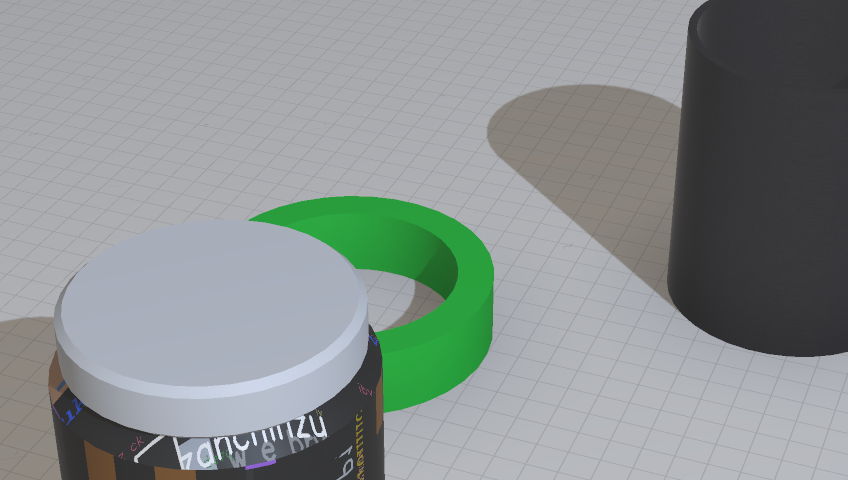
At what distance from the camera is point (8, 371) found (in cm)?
60.8

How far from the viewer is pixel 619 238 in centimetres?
67.8

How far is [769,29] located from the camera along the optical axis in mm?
636

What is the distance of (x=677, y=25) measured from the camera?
2.742 feet

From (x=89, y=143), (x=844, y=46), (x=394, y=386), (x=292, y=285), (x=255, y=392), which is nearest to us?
(x=255, y=392)

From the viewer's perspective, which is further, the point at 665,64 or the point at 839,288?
the point at 665,64

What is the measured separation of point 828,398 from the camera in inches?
23.39

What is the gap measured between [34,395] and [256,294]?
7.34 inches

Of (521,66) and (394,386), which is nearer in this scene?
(394,386)

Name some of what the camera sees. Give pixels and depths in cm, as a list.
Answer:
- jar (217,360): 41.4 cm

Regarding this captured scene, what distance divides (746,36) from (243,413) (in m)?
0.296

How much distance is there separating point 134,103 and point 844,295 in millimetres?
325

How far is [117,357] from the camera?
16.36 inches

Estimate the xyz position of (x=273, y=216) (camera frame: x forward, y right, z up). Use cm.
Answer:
(64.7, -5.4, 0.8)

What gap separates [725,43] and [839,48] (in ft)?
0.138

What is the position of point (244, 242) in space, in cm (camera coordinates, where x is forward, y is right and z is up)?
(45.7, -4.6, -0.1)

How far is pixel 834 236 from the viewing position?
58.8cm

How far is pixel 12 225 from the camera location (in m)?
0.688
